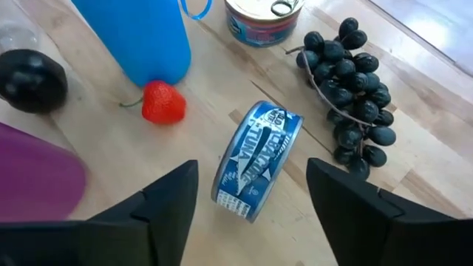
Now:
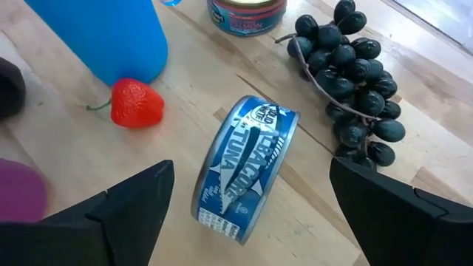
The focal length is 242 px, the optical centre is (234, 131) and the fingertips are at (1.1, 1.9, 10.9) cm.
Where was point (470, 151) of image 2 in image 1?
[455, 157]
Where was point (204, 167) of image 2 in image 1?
[224, 157]
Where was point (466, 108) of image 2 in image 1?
[455, 120]
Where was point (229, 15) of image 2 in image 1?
[246, 28]
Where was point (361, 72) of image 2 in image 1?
[359, 84]
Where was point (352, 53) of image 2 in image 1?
[352, 67]
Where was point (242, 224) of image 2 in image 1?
[252, 204]
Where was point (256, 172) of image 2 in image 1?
[266, 162]
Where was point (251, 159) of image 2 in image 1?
[263, 151]
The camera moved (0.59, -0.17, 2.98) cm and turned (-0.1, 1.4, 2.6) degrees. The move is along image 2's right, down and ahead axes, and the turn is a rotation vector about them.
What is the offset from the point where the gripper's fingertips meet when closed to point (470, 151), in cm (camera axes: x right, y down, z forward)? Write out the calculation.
In image 1: (455, 157)
Lens distortion: small
Corrected for the turn = (455, 157) rotated by (0.1, -1.4, -2.6) degrees = (445, 146)
Parallax in x = 445 - 470 = -25 px
Pixels from centre = 445 - 234 = 211 px
Depth = (focal length * move right - pixels from centre * move ahead) / parallax = (242 * 0.59 - 211 * 2.98) / (-25) = (142.78 - 628.78) / (-25) = -486 / (-25) = 19.4 cm
Right of the camera: about 19.2 cm
Down from the camera: about 1.6 cm
From the fingertips = (right, down, depth) - fingertips = (19.2, 1.6, 19.4) - (1.1, 1.9, 10.9) = (18.1, -0.3, 8.5) cm
Would closing now pinch that exact spot? no
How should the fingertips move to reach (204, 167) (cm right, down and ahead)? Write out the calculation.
In image 1: (224, 157)
Lens distortion: small
Corrected for the turn = (224, 157) rotated by (0.1, -1.4, -2.6) degrees = (219, 157)
Parallax in x = 219 - 204 = 15 px
Pixels from centre = 219 - 234 = -15 px
Depth = (focal length * move right - pixels from centre * move ahead) / parallax = (242 * 0.59 - (-15) * 2.98) / 15 = (142.78 - (-44.7)) / 15 = 187.48 / 15 = 12.5 cm
Right of the camera = (x - centre x) * depth / focal length = (204 - 234) * 12.5 / 242 = -1.5 cm
Down from the camera = (y - centre y) * depth / focal length = (167 - 131) * 12.5 / 242 = 1.9 cm
From the fingertips = (right, down, depth) - fingertips = (-1.5, 1.9, 12.5) - (1.1, 1.9, 10.9) = (-2.6, 0.0, 1.6) cm
Would closing now pinch that exact spot? maybe
